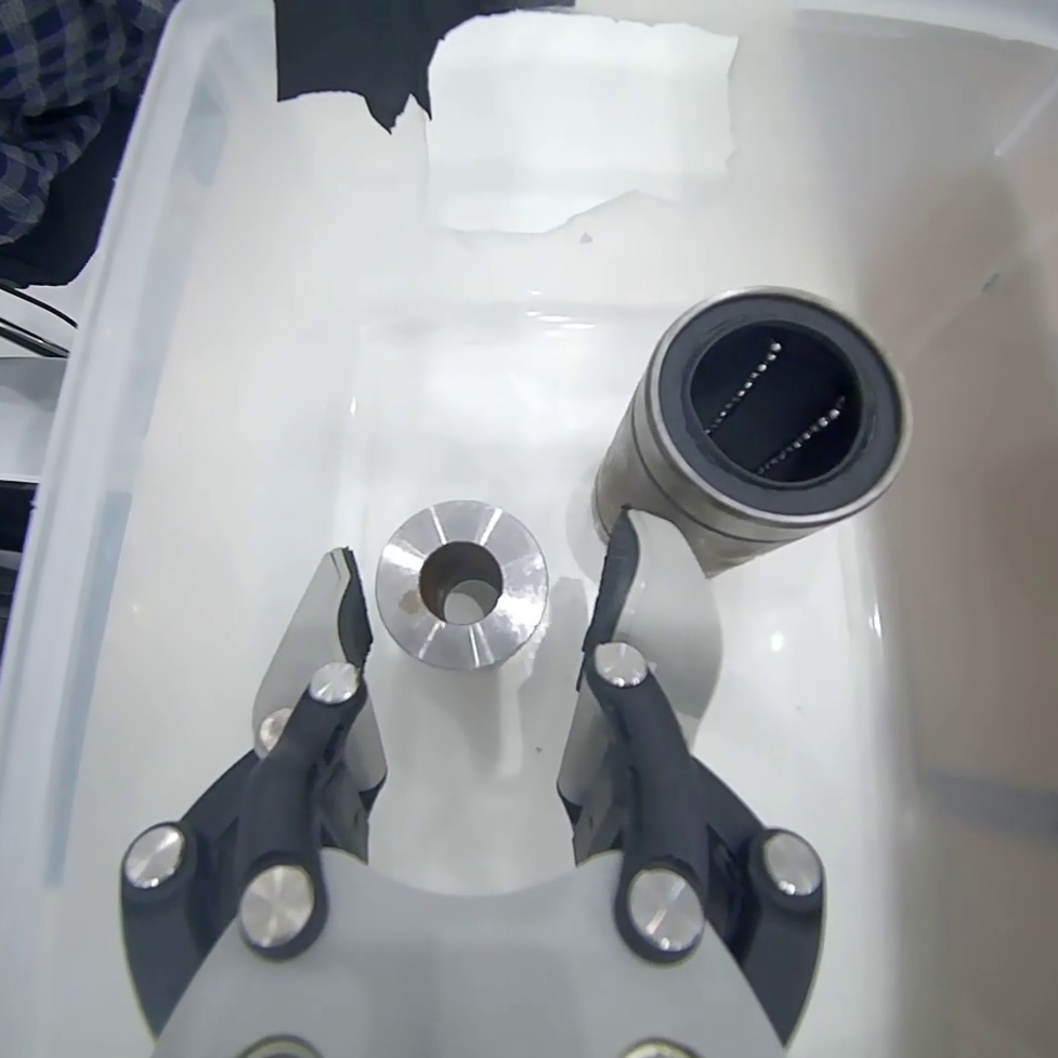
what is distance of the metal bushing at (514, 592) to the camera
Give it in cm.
Its depth is about 11 cm.
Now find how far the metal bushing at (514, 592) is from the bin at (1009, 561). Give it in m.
Around 0.12 m, point to point.
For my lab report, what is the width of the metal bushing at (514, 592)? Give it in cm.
4 cm or so.
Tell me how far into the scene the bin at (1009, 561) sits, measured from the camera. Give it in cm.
Roughly 11 cm.
